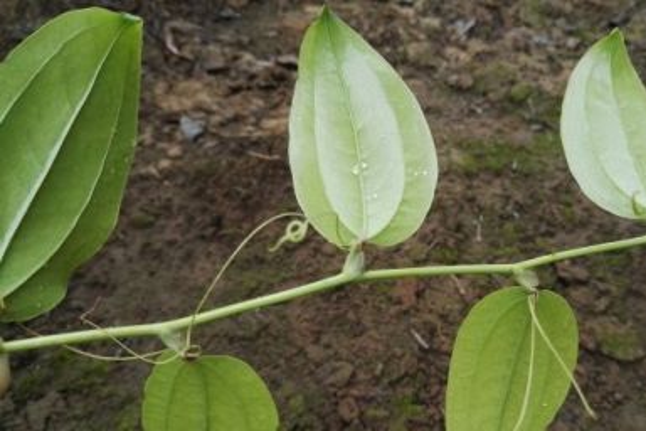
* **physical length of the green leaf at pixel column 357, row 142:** 75 mm.
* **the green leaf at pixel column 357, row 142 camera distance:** 416 mm.
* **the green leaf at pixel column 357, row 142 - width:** 43 mm.
